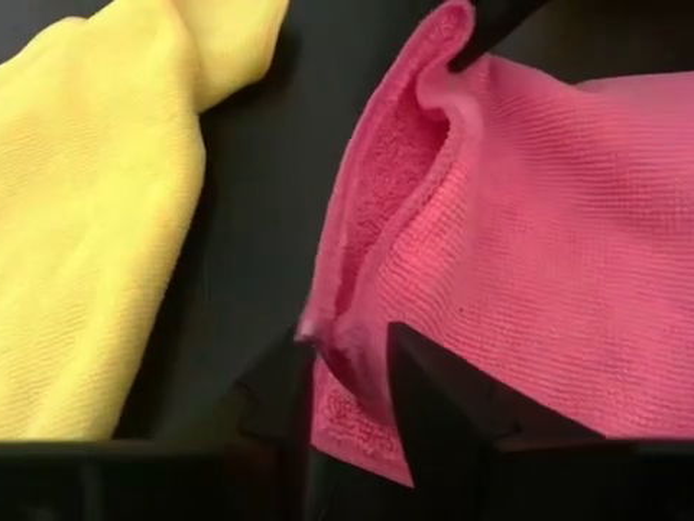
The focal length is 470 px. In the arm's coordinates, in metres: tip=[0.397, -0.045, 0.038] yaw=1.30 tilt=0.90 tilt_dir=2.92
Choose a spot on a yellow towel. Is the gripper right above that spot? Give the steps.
Yellow towel: at (20, 203)
Where the gripper would land: (352, 356)
Error right in the picture: about -0.130 m
Error up in the picture: about 0.079 m
Picture right, in the arm's axes = (cos(yaw), sin(yaw)) = (cos(1.30), sin(1.30)) = (0.267, 0.964)
Picture up, in the arm's axes = (-sin(yaw), cos(yaw)) = (-0.964, 0.267)
Move = error right * picture right + error up * picture up = -0.130 * (0.267, 0.964) + 0.079 * (-0.964, 0.267) = (-0.111, -0.104) m
New position = tip + move = (0.397, -0.045) + (-0.111, -0.104) = (0.286, -0.149) m
Length of the move = sqrt((-0.111)^2 + (-0.104)^2) = 0.152 m
Lined up (within 0.02 m)? 0.152 >= 0.02, so no
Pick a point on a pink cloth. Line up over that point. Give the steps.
Pink cloth: at (547, 223)
Where the gripper would land: (352, 356)
Error right in the picture: about 0.068 m
Error up in the picture: about 0.052 m
Picture right, in the arm's axes = (cos(yaw), sin(yaw)) = (cos(1.30), sin(1.30)) = (0.267, 0.964)
Picture up, in the arm's axes = (-sin(yaw), cos(yaw)) = (-0.964, 0.267)
Move = error right * picture right + error up * picture up = 0.068 * (0.267, 0.964) + 0.052 * (-0.964, 0.267) = (-0.032, 0.079) m
New position = tip + move = (0.397, -0.045) + (-0.032, 0.079) = (0.365, 0.034) m
Length of the move = sqrt((-0.032)^2 + 0.079^2) = 0.085 m
Already lined up (within 0.02 m)? 0.085 >= 0.02, so no
